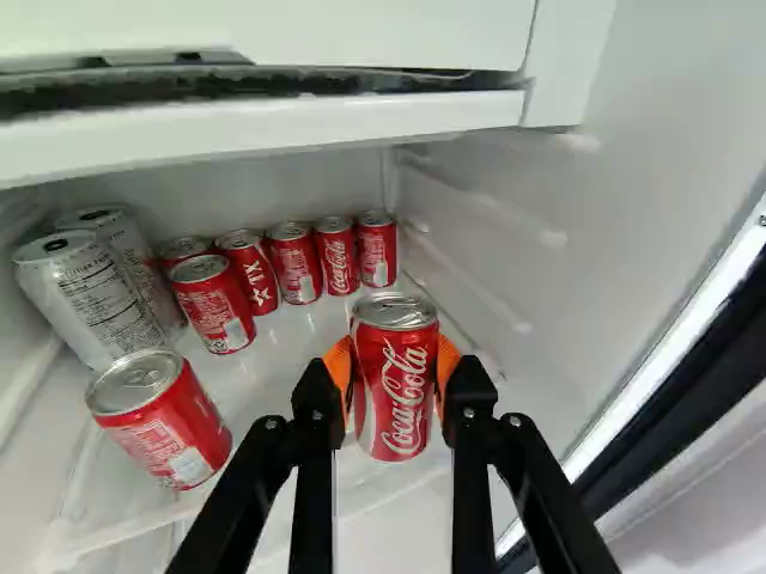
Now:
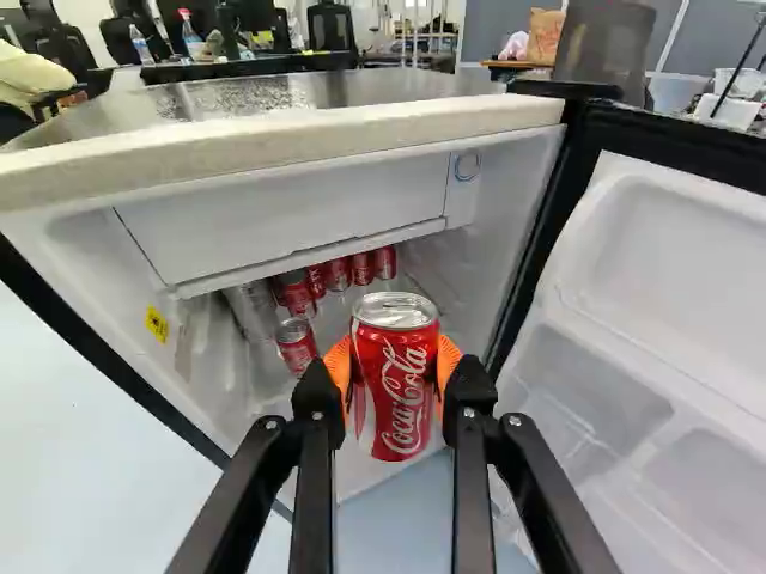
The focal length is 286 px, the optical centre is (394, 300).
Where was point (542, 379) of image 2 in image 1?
out of view
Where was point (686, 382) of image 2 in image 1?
out of view
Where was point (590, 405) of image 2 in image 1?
out of view
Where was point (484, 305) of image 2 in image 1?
[597, 327]
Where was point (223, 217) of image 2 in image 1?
out of view
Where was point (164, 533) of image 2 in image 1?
out of view
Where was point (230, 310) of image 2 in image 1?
[55, 326]
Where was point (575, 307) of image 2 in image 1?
out of view
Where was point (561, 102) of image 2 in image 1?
out of view
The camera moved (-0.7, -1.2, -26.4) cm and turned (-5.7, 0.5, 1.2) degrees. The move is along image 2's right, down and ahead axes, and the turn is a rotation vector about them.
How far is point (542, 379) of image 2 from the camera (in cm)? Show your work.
In image 1: out of view, so can't triangulate
Depth by eye: about 35.6 cm
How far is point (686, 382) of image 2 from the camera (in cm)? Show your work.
In image 1: out of view, so can't triangulate
Depth by eye: about 23.3 cm
